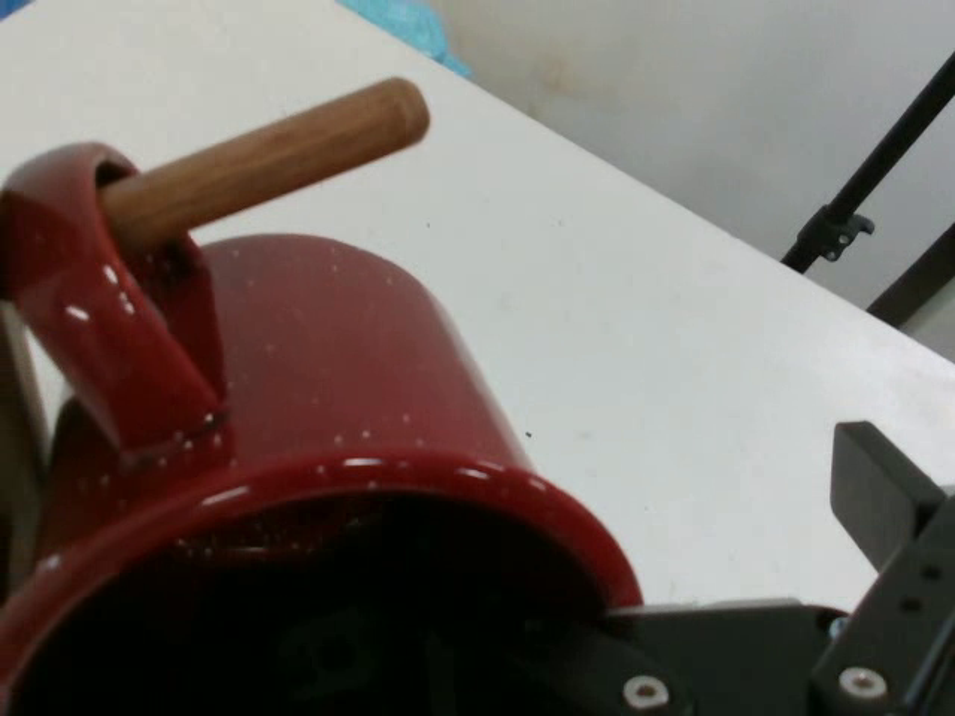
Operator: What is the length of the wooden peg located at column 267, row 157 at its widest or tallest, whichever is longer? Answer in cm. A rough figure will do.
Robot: About 5 cm
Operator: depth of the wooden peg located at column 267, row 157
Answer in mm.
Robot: About 121 mm
